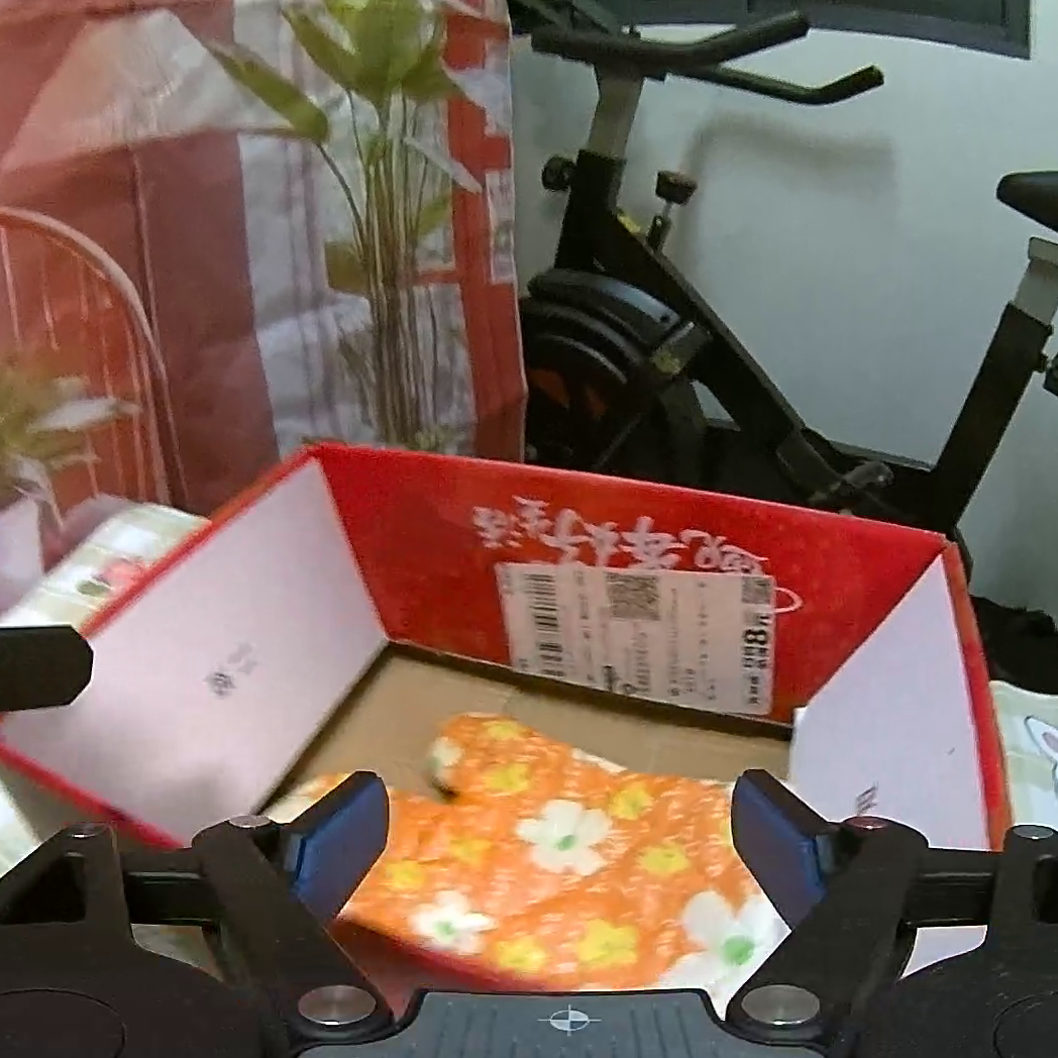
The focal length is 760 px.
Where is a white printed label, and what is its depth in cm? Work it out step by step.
Position in the image: (676, 636)
Edges: (506, 628), (773, 645)
Apparent span = √((773 - 506)² + (645 - 628)²) = 268 px
Physical span ≈ 13.1 cm
Depth = focal length · physical span / apparent span = 760 · 13.1 / 268 = 37.1 cm
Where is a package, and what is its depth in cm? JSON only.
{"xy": [374, 596], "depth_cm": 40.0}
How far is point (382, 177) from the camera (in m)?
0.69
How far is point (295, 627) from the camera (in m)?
0.34
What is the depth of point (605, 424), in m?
1.06
